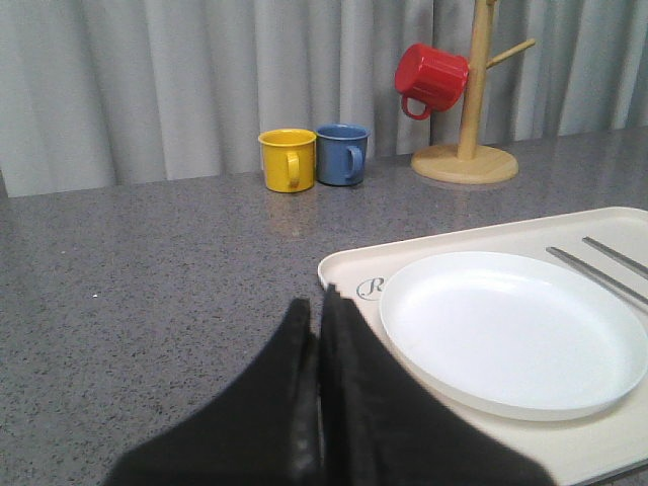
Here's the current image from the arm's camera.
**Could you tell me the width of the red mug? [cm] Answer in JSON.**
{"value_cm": 8.9}

